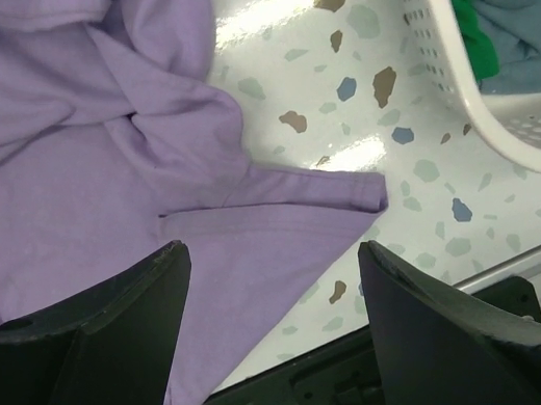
Question: how far away is the spot at x=283, y=5 from the camera in this shot
(Unit: inches) Roughly is fine. Reply in plain English.
Answer: Looking through the camera, the spot at x=283, y=5 is about 10 inches away.

Question: Let me know the depth of the spot at x=201, y=261. (Unit: inches) Roughly is fine. Reply in plain English.
Answer: The spot at x=201, y=261 lies at roughly 12 inches from the camera.

Question: Report the depth value at the spot at x=147, y=45. (Unit: inches) Roughly is fine. Reply in plain English.
Answer: The spot at x=147, y=45 sits 10 inches from the camera.

Question: I'm wondering how far the spot at x=335, y=344 is from the spot at x=359, y=59. (Unit: inches) Roughly is fine. Reply in plain English.
Answer: distance from the spot at x=359, y=59 to the spot at x=335, y=344 is roughly 8 inches

Question: Estimate how far the spot at x=201, y=261 lies from the spot at x=477, y=316 in the physical scene. (Unit: inches) Roughly is fine. Reply in plain English.
Answer: The spot at x=477, y=316 and the spot at x=201, y=261 are 9 inches apart.

Question: What's the depth to the spot at x=524, y=294? (Unit: inches) Roughly is fine. Reply in plain English.
Answer: The spot at x=524, y=294 sits 12 inches from the camera.

